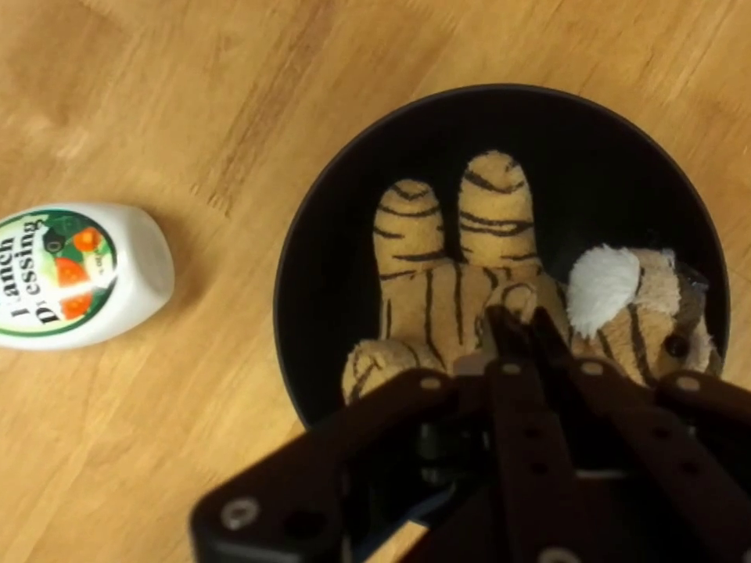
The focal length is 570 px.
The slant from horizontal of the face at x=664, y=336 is 22 degrees.
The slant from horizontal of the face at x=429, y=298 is 36 degrees.
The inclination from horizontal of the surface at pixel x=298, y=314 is 47 degrees.
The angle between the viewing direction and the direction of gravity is 3 degrees.
